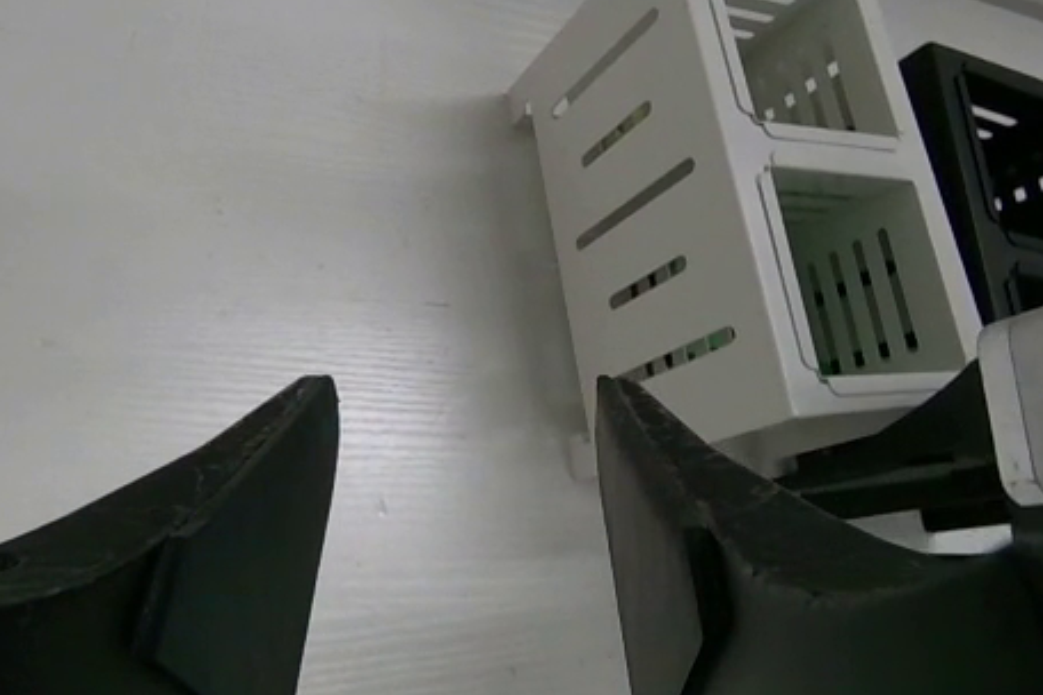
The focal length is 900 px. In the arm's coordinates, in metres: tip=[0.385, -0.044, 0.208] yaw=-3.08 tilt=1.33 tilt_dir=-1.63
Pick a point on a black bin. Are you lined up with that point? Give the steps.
Black bin: at (1028, 170)
Going straight down, the gripper lands at: (240, 550)
Error right in the image ≈ 0.319 m
Error up in the image ≈ 0.173 m
Image right, in the arm's axes = (cos(yaw), sin(yaw)) = (cos(-3.08), sin(-3.08)) = (-0.998, -0.062)
Image up, in the arm's axes = (-sin(yaw), cos(yaw)) = (0.062, -0.998)
Move = error right × image right + error up × image up = 0.319 × (-0.998, -0.062) + 0.173 × (0.062, -0.998) = (-0.308, -0.192) m
Goal = tip + move = (0.385, -0.044) + (-0.308, -0.192) = (0.077, -0.236) m
Distance to move = √((-0.308)² + (-0.192)²) = 0.363 m
Lined up (within 0.02 m)? 0.363 ≥ 0.02, so no
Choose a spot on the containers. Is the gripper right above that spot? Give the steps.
Containers: at (673, 227)
Going straight down, the gripper lands at: (240, 550)
Error right in the image ≈ 0.126 m
Error up in the image ≈ 0.108 m
Image right, in the arm's axes = (cos(yaw), sin(yaw)) = (cos(-3.08), sin(-3.08)) = (-0.998, -0.062)
Image up, in the arm's axes = (-sin(yaw), cos(yaw)) = (0.062, -0.998)
Move = error right × image right + error up × image up = 0.126 × (-0.998, -0.062) + 0.108 × (0.062, -0.998) = (-0.119, -0.116) m
Goal = tip + move = (0.385, -0.044) + (-0.119, -0.116) = (0.266, -0.160) m
Distance to move = √((-0.119)² + (-0.116)²) = 0.166 m
Lined up (within 0.02 m)? 0.166 ≥ 0.02, so no
